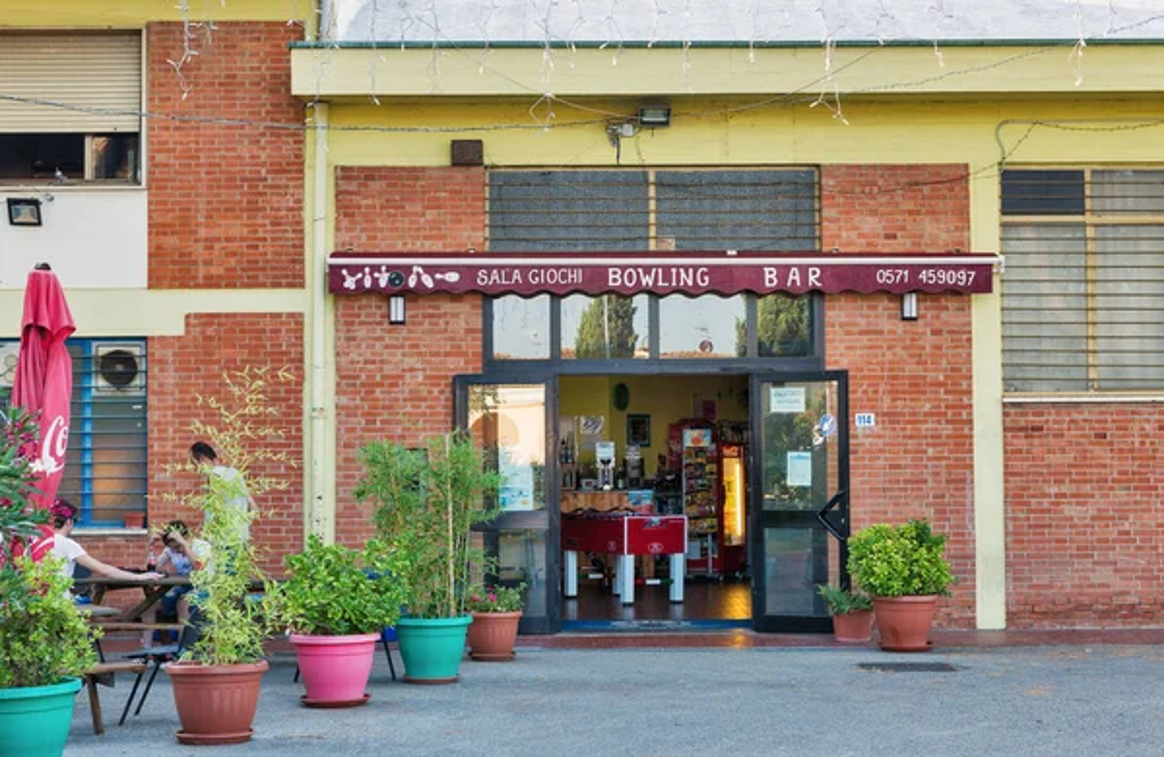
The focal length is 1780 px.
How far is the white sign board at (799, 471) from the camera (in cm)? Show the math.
Edges: (799, 451), (799, 487)
Physical span ≈ 32.1 cm
Span in the image = 487 − 451 = 36 px
Depth = focal length × physical span / span in the image = 1780 × 32.1 / 36 = 1587.2 cm
